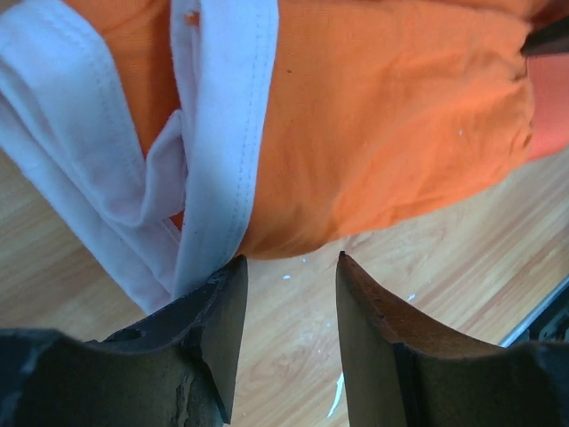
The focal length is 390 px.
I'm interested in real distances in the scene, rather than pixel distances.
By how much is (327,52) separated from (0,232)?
0.110 meters

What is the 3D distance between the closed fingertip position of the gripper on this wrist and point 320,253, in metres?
0.028

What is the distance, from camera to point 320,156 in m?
0.132

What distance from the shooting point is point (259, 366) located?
181 mm

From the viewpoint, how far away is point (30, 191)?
108mm

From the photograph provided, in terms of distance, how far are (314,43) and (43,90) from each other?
0.077 m

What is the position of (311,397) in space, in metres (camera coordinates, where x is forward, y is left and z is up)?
(0.212, -0.015, -0.102)

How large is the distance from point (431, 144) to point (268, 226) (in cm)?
7.5

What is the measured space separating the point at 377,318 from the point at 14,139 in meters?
0.099

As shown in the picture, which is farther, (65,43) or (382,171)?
(382,171)

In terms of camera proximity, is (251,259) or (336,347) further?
(336,347)

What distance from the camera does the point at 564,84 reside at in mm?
182

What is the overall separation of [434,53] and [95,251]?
0.135m

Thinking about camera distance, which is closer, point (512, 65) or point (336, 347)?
point (512, 65)

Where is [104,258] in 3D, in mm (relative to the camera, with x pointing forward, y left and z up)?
(116, 54, -14)

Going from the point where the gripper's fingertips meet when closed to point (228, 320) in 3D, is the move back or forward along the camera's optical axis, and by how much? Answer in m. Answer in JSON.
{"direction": "back", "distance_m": 0.047}

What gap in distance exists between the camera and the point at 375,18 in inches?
4.96

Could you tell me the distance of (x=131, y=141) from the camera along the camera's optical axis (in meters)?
0.106

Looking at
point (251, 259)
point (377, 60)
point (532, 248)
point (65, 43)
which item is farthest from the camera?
point (532, 248)

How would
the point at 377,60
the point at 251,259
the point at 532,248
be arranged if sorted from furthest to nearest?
the point at 532,248, the point at 251,259, the point at 377,60

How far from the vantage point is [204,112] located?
0.098 meters

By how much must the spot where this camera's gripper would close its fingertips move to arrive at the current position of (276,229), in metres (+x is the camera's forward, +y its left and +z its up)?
(-0.016, 0.006, 0.014)

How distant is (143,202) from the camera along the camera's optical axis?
0.358 ft

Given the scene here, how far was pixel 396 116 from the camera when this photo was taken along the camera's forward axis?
0.139m

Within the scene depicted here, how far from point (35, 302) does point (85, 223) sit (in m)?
0.033

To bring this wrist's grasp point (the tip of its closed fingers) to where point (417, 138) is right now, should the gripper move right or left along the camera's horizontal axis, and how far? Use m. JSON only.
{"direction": "right", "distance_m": 0.049}

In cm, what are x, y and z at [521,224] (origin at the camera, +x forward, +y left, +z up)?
(26.7, -16.9, -0.8)
